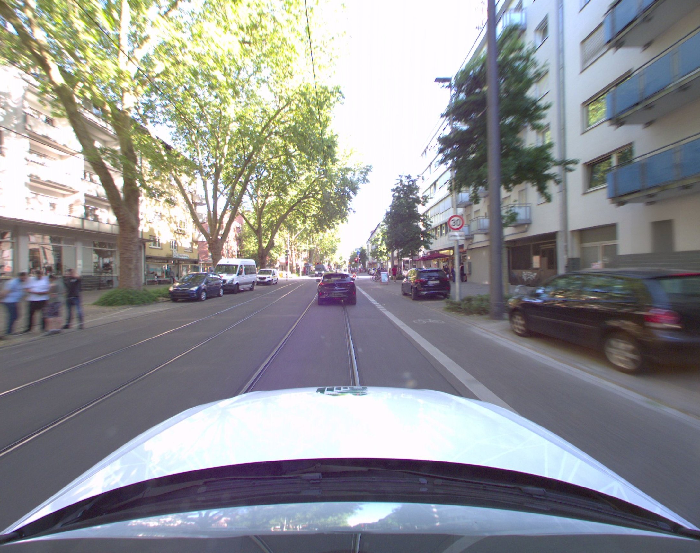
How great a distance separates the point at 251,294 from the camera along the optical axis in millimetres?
21438

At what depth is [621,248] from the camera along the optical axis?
41.6 ft

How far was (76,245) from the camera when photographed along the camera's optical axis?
76.7ft

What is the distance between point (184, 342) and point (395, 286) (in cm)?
1992

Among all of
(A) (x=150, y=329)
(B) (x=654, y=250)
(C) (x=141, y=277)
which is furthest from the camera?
(C) (x=141, y=277)

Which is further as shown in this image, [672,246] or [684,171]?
[672,246]

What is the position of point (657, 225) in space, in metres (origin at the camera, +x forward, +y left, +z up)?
(12.46, -11.78, 1.96)

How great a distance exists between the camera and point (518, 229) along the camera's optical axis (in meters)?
19.6

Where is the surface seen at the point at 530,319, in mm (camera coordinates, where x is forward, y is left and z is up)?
(6691, -3743, -881)

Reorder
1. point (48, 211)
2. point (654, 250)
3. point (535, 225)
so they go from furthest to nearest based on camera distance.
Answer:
point (48, 211)
point (535, 225)
point (654, 250)

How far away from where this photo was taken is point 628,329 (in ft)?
14.9

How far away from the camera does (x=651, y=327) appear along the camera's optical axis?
14.1 ft

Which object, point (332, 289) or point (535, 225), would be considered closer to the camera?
point (332, 289)

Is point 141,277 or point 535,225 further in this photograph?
point 535,225

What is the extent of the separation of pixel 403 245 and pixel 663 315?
2812 cm

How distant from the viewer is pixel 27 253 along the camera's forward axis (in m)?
19.6

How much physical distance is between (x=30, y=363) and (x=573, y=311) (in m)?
9.54

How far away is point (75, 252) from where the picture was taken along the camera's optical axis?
76.7ft

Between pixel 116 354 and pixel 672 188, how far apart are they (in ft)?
49.3

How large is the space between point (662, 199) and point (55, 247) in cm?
3468

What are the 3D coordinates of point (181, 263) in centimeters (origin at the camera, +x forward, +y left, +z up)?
(4374, 2444, 194)

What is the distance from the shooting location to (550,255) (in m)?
17.3

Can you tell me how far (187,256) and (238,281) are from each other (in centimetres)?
2192
